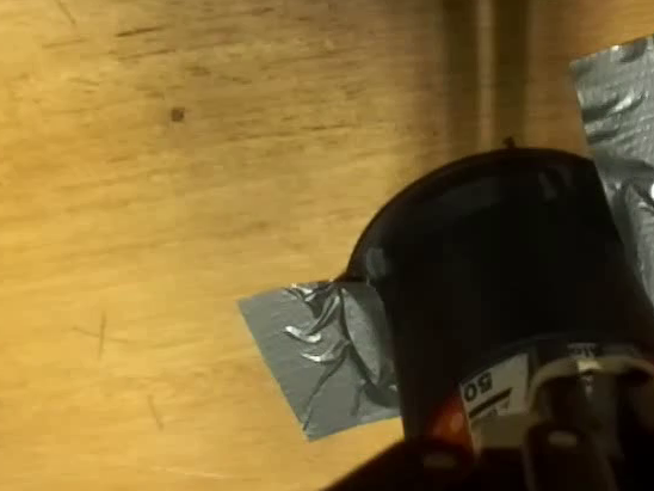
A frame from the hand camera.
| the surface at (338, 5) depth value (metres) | 0.223 |
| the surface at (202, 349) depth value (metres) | 0.292 |
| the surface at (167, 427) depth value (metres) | 0.312 |
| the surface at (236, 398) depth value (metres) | 0.306 |
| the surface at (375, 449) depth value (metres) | 0.326 |
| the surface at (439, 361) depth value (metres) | 0.214 |
